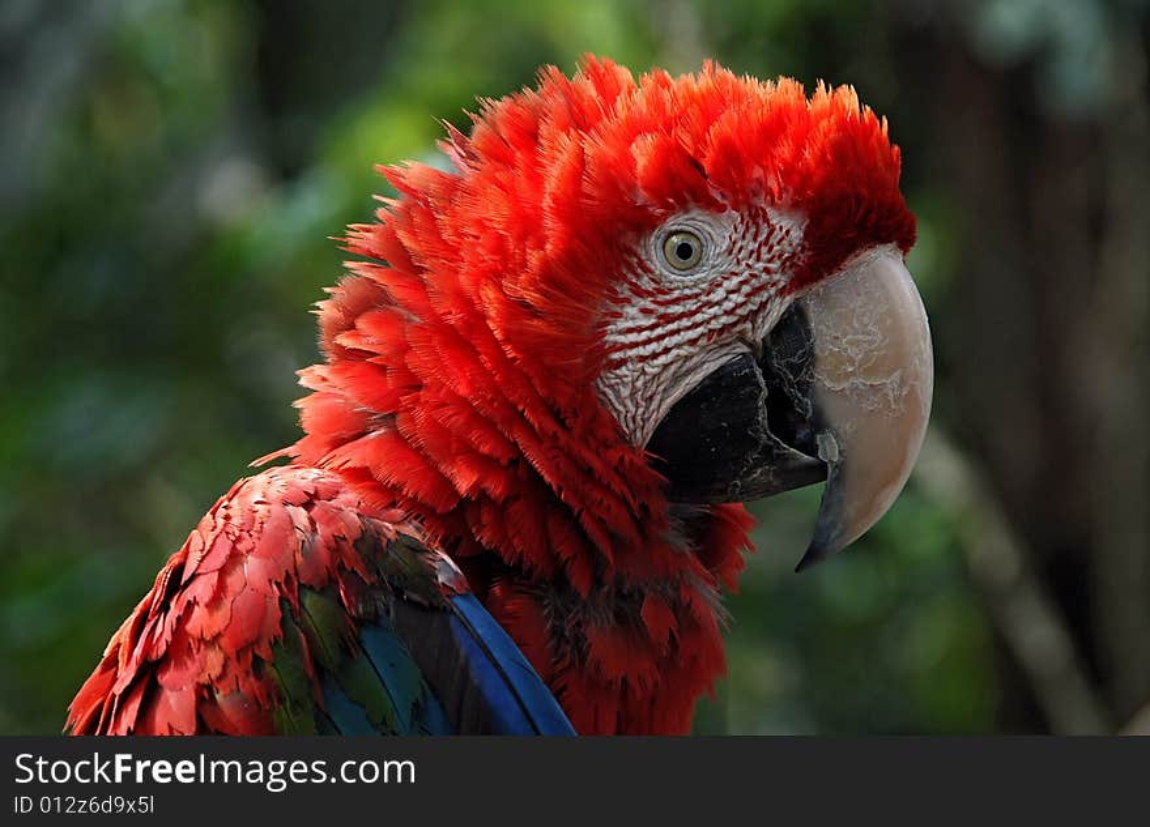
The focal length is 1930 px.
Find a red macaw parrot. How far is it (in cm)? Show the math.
Position in the image: (552, 423)
Edge pixels: (75, 730), (885, 136)
Apparent size = sqrt((885 - 75)**2 + (730 - 136)**2) = 1004 px
Physical size ~ 25.0 cm
Depth = focal length * physical size / apparent size = 1930 * 25.0 / 1004 = 48.1 cm
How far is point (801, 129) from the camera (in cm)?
47.9
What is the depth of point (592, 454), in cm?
47.9
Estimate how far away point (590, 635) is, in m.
0.477
